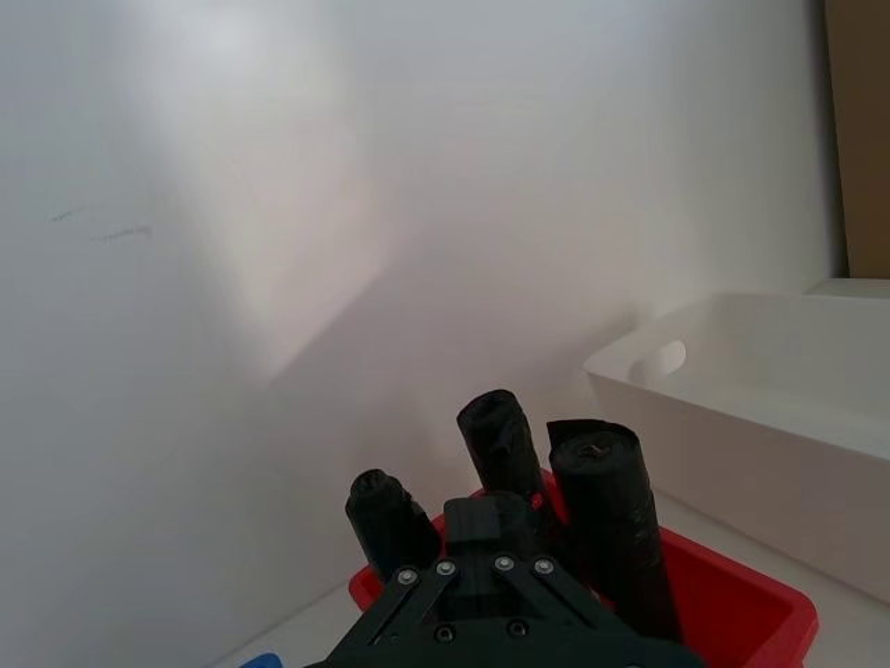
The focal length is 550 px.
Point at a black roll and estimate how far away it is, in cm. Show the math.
Pixel: (397, 535)
Opposite edges: (357, 539), (420, 507)
Size in pixels = √((420 − 357)² + (539 − 507)²) = 71 px
Actual size ≈ 4.2 cm
Depth = focal length × actual size ÷ size in pixels = 550 × 4.2 ÷ 71 = 32.5 cm
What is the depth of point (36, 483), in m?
0.385
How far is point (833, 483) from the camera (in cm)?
33.1
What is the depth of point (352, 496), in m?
0.327
